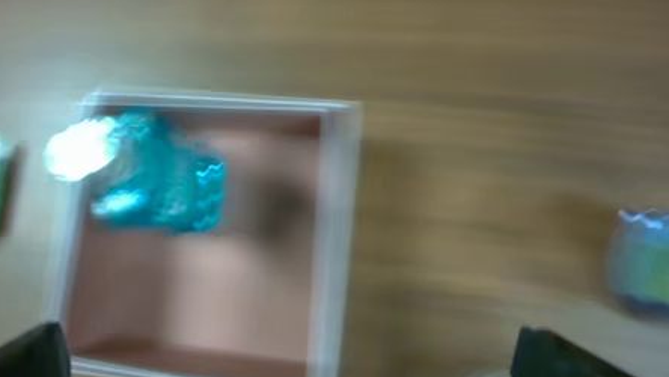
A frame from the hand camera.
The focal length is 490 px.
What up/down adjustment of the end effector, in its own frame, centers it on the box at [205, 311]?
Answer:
20.8 centimetres down
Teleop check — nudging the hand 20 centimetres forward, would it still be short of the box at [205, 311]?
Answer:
yes
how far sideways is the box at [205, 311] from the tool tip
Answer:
8.3 centimetres left
